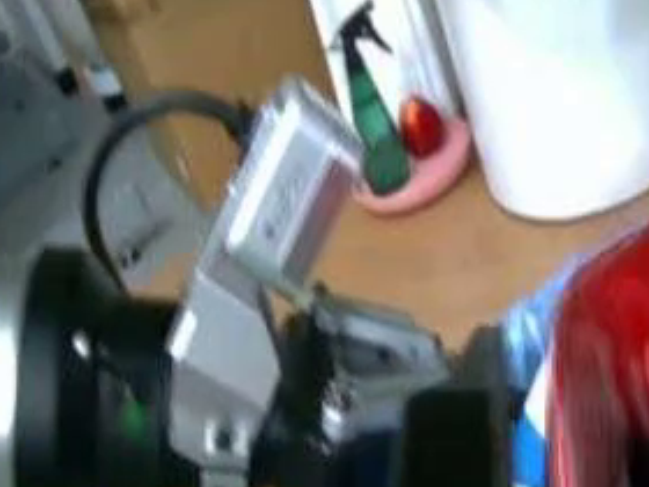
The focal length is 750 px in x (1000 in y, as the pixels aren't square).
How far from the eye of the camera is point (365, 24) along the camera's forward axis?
125.3 cm

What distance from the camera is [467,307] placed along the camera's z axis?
1030 millimetres

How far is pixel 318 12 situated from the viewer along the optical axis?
1.345m

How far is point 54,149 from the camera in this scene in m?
2.124

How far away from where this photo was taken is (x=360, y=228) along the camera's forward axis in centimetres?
130.7

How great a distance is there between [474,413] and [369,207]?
1.198 m

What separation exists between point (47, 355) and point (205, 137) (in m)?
1.296

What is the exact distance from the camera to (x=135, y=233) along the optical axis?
5.230 ft

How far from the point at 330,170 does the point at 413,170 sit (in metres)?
1.101

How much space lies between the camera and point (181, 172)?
5.282 feet

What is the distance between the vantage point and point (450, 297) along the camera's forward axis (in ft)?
3.484

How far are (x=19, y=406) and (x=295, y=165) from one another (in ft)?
0.308

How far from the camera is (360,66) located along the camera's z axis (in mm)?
1264

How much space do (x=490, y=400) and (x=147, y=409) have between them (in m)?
0.149

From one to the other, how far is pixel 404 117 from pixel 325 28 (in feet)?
0.571

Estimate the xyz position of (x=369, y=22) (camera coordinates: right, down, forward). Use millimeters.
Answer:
(78, -265, 1258)

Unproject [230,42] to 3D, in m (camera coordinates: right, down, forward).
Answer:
(-0.162, -0.272, 1.487)

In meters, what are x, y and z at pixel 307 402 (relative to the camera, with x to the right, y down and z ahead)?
(-0.005, 0.037, 0.233)
